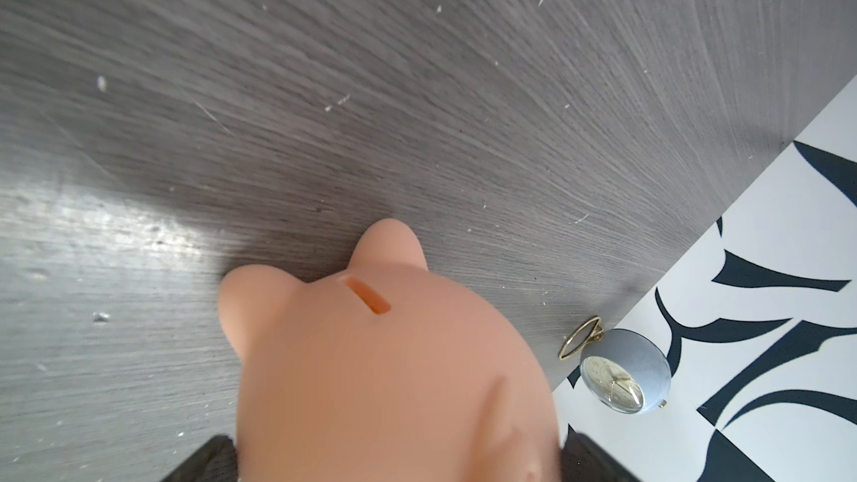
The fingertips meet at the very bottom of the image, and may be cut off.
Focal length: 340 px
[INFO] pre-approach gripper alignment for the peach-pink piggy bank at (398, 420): right: 0.1 cm; up: 2.2 cm
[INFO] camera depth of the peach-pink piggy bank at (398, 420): 7.8 cm
